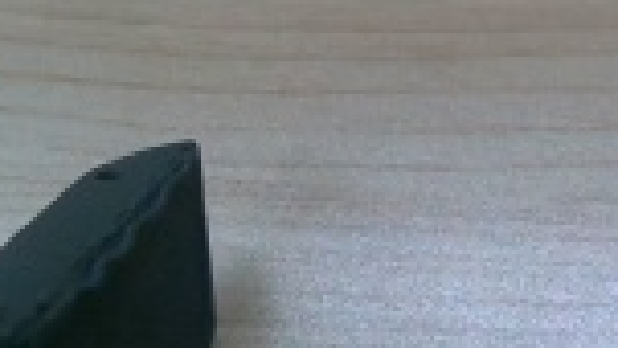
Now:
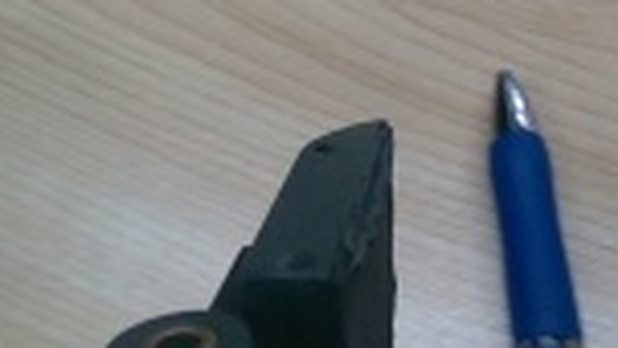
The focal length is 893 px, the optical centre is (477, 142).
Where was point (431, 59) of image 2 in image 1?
out of view
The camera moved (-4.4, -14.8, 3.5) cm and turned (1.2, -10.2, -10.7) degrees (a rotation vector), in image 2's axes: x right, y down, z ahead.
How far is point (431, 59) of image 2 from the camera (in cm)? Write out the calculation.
In image 1: out of view, so can't triangulate
Estimated depth ~ 18.3 cm
